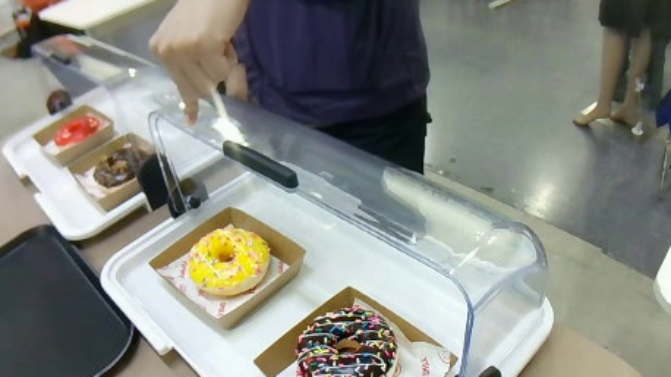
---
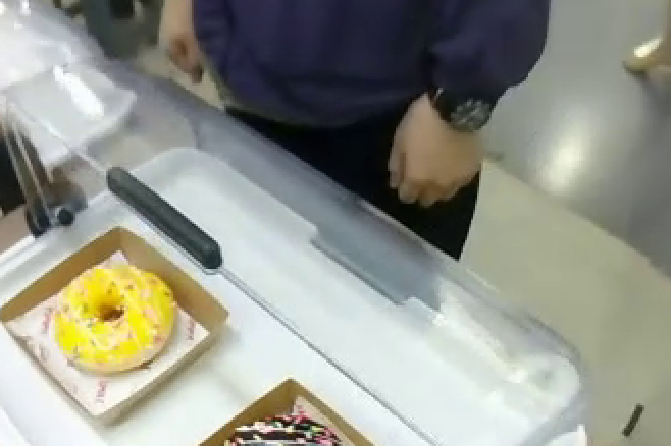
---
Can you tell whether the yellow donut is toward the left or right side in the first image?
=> left
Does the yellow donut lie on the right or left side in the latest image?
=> left
